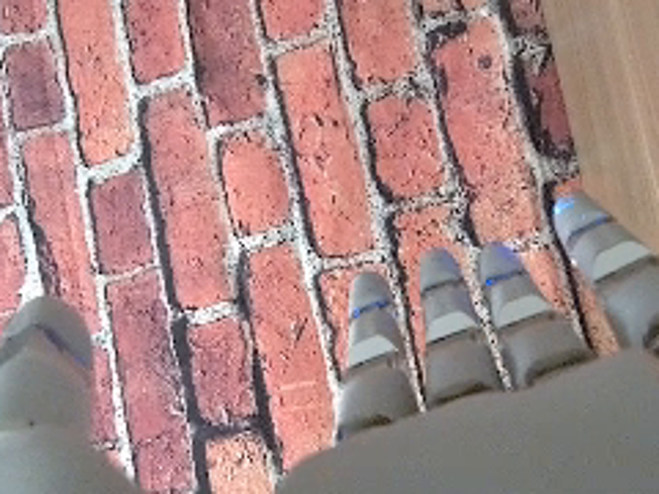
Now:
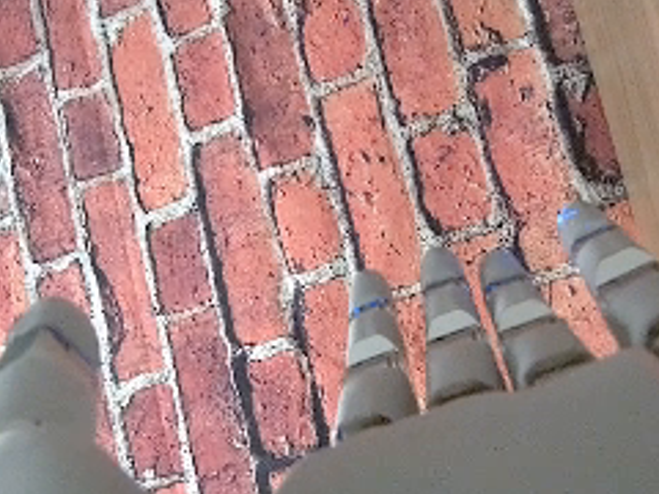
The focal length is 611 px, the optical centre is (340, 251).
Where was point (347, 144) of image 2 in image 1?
[300, 105]
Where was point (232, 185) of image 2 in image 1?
[179, 142]
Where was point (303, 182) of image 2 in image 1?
[253, 143]
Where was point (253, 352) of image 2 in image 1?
[195, 316]
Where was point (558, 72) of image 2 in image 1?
[517, 44]
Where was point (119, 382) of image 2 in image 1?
hidden
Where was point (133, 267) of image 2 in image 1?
[72, 224]
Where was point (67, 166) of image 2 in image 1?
[6, 114]
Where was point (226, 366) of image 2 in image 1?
[165, 330]
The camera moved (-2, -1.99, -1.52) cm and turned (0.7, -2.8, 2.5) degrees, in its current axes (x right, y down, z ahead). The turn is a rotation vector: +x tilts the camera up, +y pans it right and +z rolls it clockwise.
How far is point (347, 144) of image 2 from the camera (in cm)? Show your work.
Match in image 1: (300, 105)
Lens distortion: small, but non-square pixels can throw off triangulation
Estimated depth: about 55.5 cm
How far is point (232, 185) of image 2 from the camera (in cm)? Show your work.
Match in image 1: (179, 142)
Lens distortion: small, but non-square pixels can throw off triangulation
Estimated depth: about 57.9 cm
